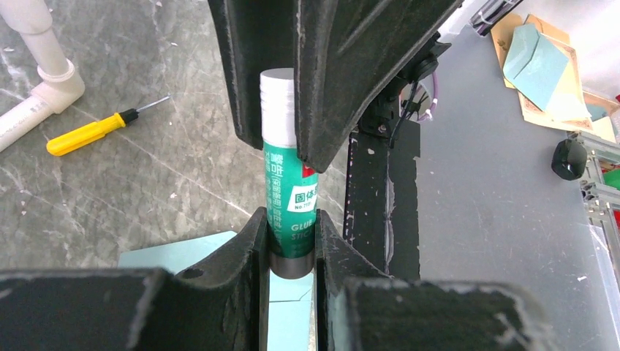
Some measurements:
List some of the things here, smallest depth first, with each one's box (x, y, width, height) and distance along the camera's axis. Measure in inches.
- white plastic pipe: [0, 0, 68, 76], 10.6 in
- yellow screwdriver: [47, 95, 123, 61], 13.6 in
- light blue envelope: [503, 23, 66, 88], 27.9 in
- brown paper envelope: [491, 12, 32, 76], 28.1 in
- brown paper envelope: [525, 14, 45, 31], 30.7 in
- light blue envelope: [586, 104, 22, 17], 46.5 in

